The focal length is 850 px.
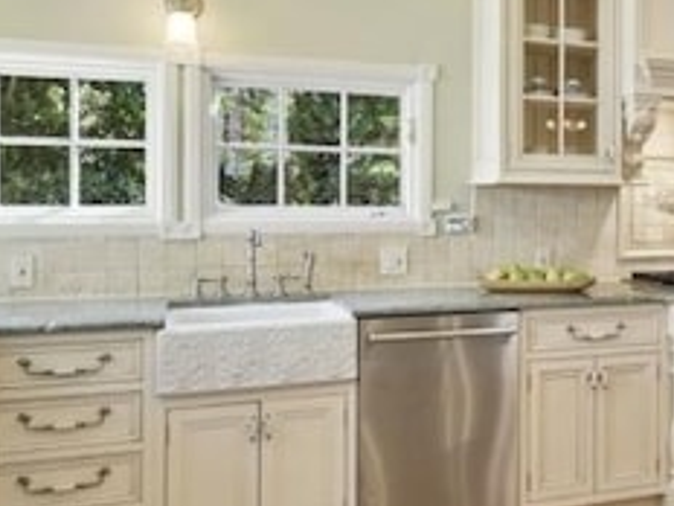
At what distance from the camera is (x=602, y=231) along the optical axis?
3841mm

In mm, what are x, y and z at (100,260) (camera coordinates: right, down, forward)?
(-844, 15, 3553)

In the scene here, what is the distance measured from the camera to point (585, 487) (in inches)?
130

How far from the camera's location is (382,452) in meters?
3.15

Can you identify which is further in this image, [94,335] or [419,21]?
[419,21]

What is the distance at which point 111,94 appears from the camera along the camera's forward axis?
11.8 feet

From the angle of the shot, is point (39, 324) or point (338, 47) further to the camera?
point (338, 47)

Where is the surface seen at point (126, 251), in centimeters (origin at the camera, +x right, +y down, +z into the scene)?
(-76, -2, 357)

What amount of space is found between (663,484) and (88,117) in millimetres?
2703

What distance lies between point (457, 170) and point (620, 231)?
0.84 m

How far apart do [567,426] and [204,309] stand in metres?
1.45

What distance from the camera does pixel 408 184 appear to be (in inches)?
148

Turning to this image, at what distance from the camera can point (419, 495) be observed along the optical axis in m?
3.18

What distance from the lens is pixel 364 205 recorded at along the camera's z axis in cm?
379

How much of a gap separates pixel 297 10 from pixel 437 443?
1827 millimetres

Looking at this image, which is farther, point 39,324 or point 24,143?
point 24,143

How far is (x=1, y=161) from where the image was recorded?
3.57 meters

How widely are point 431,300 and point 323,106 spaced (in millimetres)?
1013

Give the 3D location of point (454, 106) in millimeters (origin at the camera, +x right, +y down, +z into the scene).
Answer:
(531, -652, 3738)

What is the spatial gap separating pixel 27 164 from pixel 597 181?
2.24m

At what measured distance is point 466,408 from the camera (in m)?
3.18
